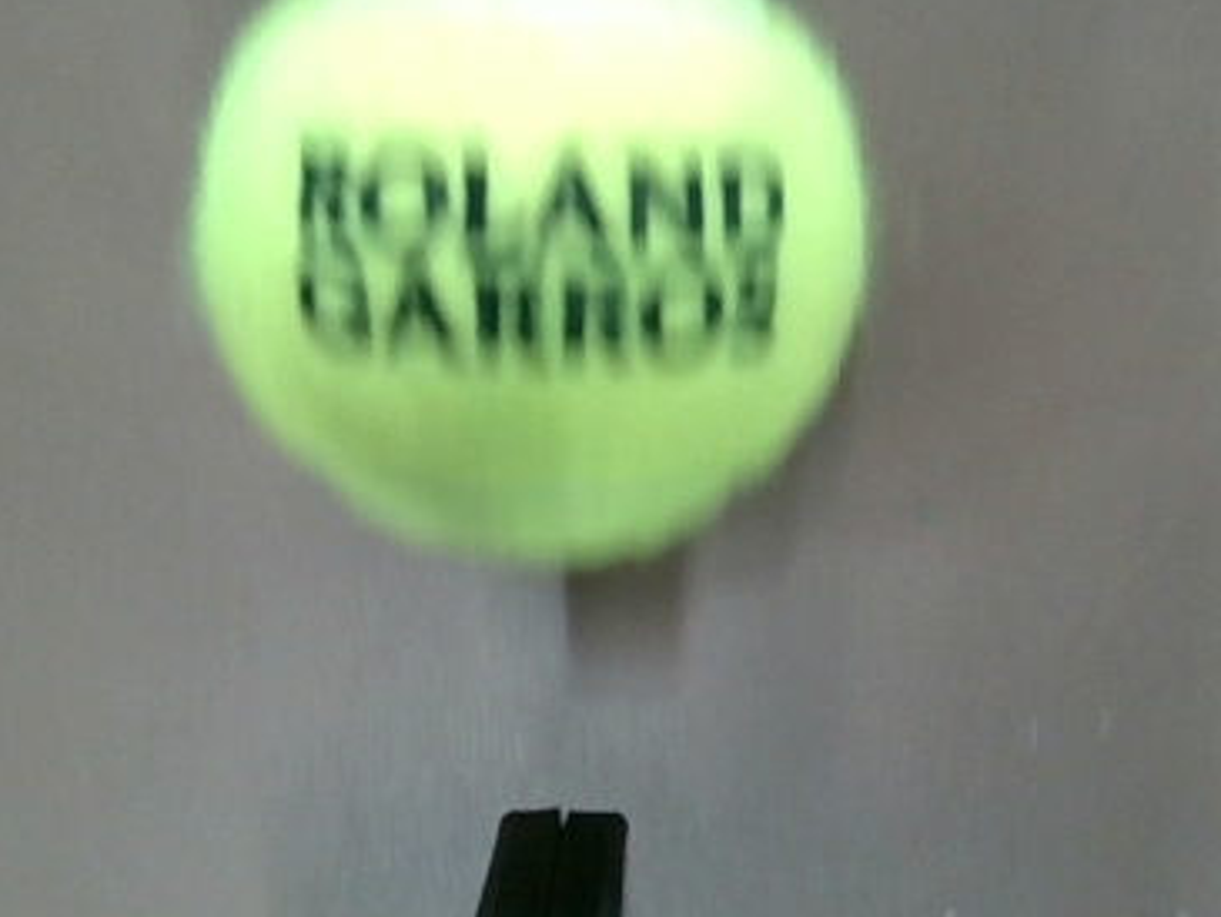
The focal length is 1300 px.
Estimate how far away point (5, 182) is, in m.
0.167
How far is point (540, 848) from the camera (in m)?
0.150
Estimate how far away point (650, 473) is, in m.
0.124
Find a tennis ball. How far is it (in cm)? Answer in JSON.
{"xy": [526, 225], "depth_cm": 11.0}
